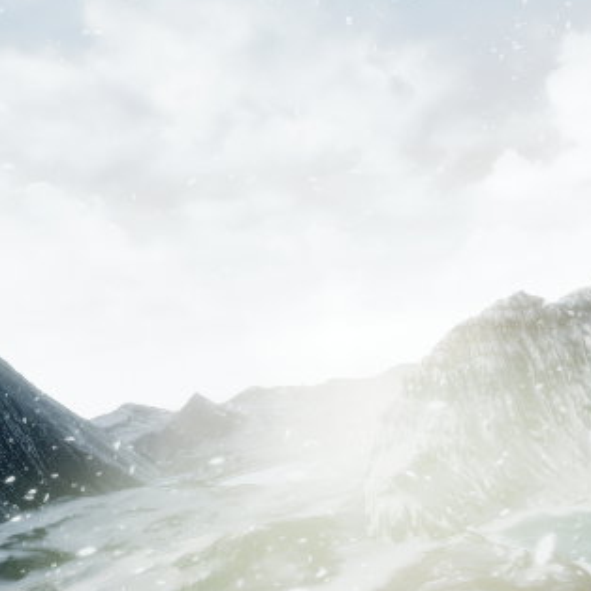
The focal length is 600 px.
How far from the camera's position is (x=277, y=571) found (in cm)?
1136

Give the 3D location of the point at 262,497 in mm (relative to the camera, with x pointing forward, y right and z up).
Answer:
(20684, -1129, -7238)

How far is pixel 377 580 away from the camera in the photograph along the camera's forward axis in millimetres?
10213

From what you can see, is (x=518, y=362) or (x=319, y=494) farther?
(x=319, y=494)

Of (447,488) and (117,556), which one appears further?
(117,556)

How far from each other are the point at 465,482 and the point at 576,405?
4.30m

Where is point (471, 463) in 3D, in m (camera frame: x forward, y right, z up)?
(14.27, 4.45, -4.28)

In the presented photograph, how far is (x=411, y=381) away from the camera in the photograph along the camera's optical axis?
17456mm

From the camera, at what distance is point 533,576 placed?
796cm

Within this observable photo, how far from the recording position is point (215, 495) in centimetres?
2138

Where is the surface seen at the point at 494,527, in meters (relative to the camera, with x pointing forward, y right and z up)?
(11.93, 4.29, -5.04)

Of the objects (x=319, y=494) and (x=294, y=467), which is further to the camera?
(x=294, y=467)

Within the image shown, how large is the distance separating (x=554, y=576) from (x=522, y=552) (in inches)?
89.0

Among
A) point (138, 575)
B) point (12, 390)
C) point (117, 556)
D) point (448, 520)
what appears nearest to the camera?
point (448, 520)

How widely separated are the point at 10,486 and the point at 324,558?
19.2 metres

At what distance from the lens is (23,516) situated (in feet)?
80.3

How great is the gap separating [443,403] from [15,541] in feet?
45.9

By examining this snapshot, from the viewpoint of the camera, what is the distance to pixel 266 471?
90.9ft

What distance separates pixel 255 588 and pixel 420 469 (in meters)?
5.24

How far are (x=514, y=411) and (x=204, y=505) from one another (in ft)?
36.5

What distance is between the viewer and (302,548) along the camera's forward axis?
39.8 feet

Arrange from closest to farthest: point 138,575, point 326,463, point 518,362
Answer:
point 138,575 < point 518,362 < point 326,463

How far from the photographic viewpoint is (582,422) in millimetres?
14956
